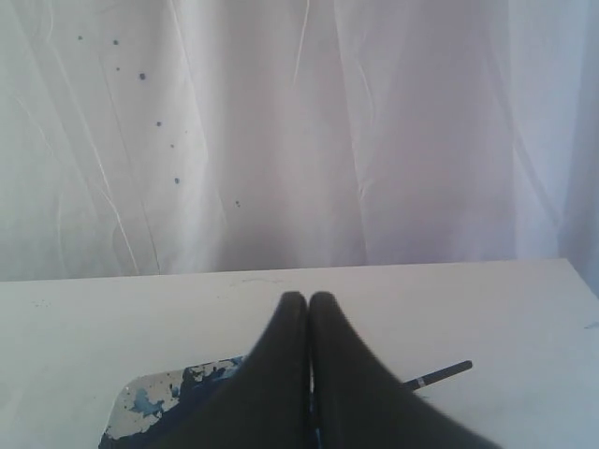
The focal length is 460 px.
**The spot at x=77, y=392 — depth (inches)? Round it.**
22 in

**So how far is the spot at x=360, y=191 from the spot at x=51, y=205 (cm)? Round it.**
60 cm

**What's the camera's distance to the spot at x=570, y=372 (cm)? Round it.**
50 cm

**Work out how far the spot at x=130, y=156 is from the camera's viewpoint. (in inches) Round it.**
33 in

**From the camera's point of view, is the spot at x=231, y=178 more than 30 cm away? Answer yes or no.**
yes

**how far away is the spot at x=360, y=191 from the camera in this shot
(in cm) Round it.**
77 cm

